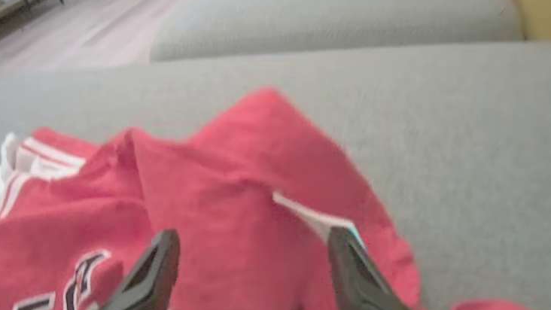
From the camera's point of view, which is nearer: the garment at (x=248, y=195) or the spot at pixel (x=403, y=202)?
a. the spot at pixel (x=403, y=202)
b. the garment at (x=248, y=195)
b.

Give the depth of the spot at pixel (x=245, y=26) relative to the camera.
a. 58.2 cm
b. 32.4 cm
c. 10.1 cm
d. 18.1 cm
a.

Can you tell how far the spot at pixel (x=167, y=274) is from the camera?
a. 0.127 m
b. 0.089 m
b.

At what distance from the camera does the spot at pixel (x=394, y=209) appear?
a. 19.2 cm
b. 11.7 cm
a.

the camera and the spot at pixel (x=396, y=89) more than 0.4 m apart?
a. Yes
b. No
b.

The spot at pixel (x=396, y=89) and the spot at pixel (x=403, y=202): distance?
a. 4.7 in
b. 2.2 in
a.

